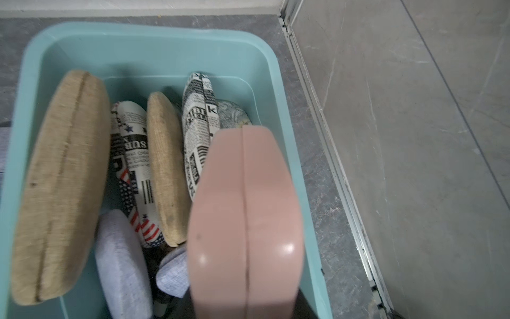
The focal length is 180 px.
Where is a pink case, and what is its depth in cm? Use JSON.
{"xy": [245, 221], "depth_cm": 5.9}
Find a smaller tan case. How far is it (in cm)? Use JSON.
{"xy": [165, 171], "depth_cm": 17.5}
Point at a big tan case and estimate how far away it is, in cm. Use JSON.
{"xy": [60, 187], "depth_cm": 11.1}
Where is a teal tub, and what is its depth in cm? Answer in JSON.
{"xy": [154, 30], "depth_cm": 17.8}
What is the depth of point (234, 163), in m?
0.075
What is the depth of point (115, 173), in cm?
19.3
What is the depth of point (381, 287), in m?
0.360
